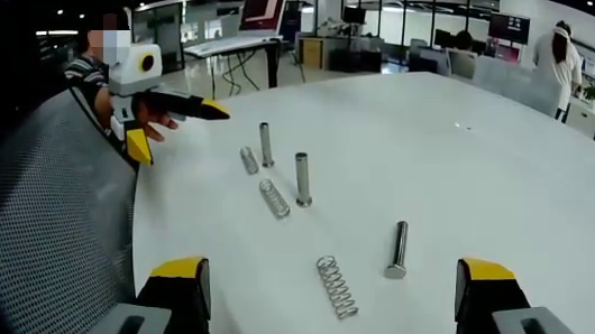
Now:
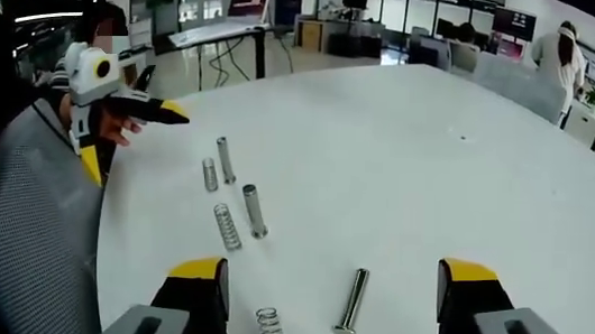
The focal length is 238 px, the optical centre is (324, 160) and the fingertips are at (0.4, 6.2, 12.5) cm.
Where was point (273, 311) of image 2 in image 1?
[332, 259]
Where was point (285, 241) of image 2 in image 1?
[328, 209]
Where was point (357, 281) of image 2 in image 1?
[400, 230]
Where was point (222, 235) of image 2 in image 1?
[269, 207]
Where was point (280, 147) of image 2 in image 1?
[308, 138]
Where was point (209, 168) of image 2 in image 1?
[247, 156]
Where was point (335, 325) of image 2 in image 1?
[387, 266]
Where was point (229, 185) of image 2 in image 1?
[268, 168]
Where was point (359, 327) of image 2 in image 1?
[407, 268]
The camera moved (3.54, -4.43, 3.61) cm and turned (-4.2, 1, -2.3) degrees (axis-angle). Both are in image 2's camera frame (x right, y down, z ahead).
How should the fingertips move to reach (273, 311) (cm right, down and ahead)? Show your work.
Match in image 1: (332, 259)
Lens distortion: too large to triangulate
Estimated depth ≈ 15.1 cm
Right of the camera ≈ -3.9 cm
Down from the camera ≈ 11.5 cm
From the fingertips = (right, down, depth) − fingertips = (-3.9, 11.5, 15.1) − (0.4, 6.2, 12.5) = (-4.3, 5.3, 2.6) cm
Would the fingertips close on that exact spot? no
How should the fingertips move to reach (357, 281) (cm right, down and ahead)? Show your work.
Match in image 1: (400, 230)
Lens distortion: too large to triangulate
Estimated depth ≈ 17.3 cm
Right of the camera ≈ 2.7 cm
Down from the camera ≈ 9.8 cm
From the fingertips = (right, down, depth) − fingertips = (2.7, 9.8, 17.3) − (0.4, 6.2, 12.5) = (2.3, 3.6, 4.8) cm
Would the fingertips close on that exact spot? no
